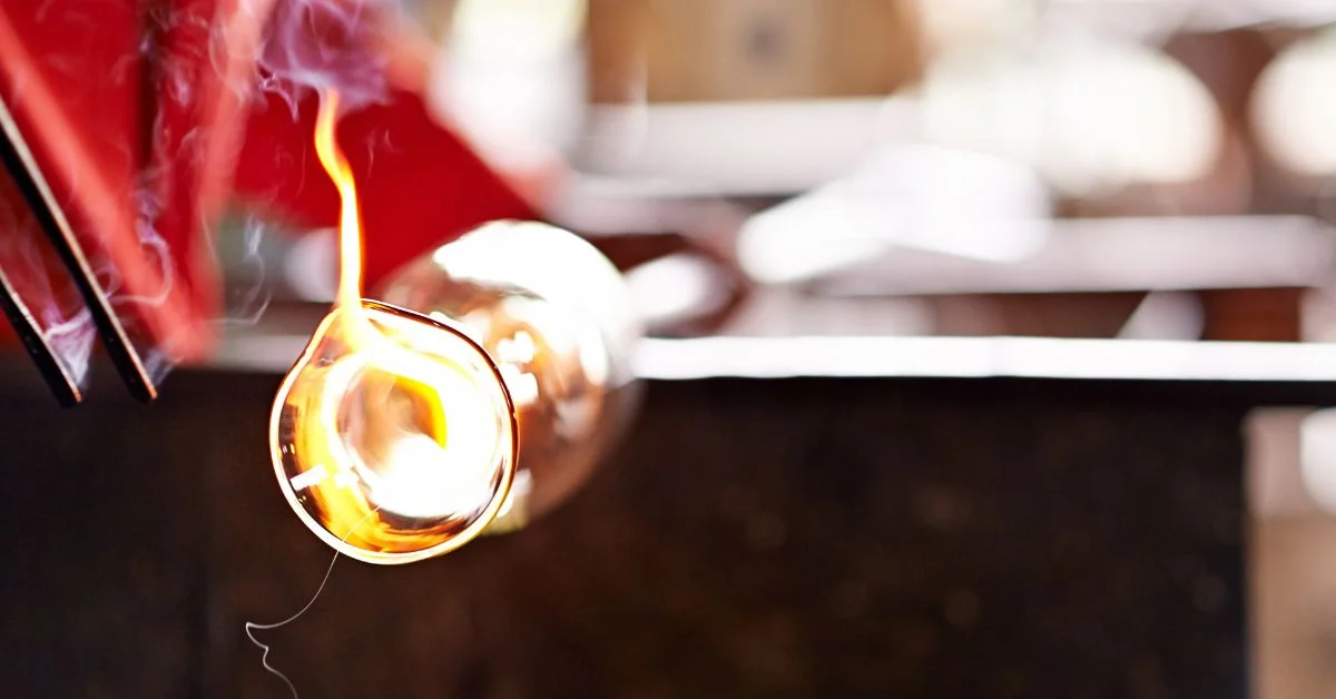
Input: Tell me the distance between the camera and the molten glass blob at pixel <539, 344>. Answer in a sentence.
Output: It's about 19.1 inches away.
